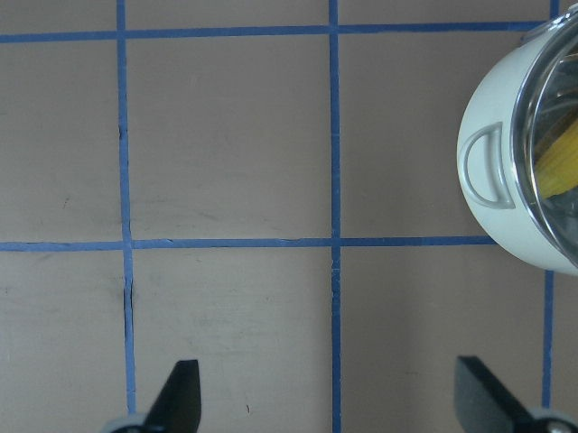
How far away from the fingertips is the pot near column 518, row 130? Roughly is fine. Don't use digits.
Two hundred seventy millimetres.
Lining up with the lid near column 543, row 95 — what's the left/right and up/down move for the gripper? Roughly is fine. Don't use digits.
One hundred ninety-two millimetres to the right, one hundred thirty-eight millimetres up.
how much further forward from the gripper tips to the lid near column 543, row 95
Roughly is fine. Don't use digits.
One hundred ninety-two millimetres.
